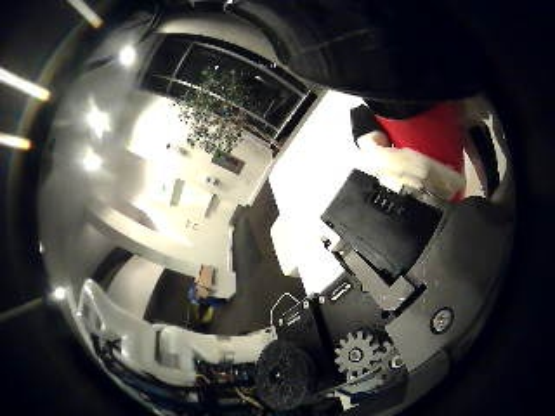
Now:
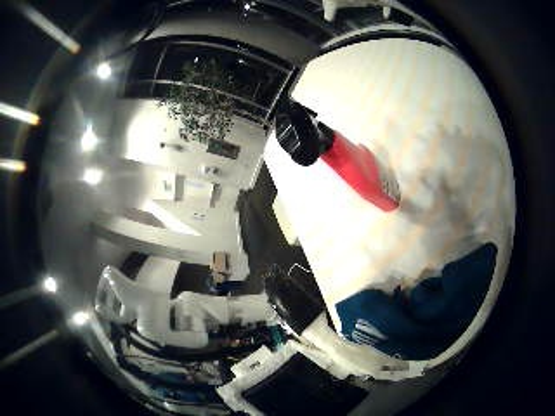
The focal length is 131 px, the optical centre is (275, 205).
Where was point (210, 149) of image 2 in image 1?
[215, 160]
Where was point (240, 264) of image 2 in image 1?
[226, 281]
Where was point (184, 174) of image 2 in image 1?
[185, 179]
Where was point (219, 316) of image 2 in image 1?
[208, 356]
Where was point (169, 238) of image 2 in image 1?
[158, 241]
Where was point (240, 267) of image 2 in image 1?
[226, 285]
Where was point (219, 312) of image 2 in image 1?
[208, 353]
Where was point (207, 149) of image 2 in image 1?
[211, 159]
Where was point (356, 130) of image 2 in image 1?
[383, 175]
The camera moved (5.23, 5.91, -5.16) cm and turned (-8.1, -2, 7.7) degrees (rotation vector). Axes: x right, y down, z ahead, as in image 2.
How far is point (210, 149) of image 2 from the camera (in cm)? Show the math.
Same point in image 1: (215, 160)
Lens distortion: too large to triangulate
Estimated depth: about 271.2 cm
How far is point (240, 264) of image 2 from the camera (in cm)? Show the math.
Same point in image 1: (226, 281)
Lens distortion: too large to triangulate
Estimated depth: about 271.5 cm
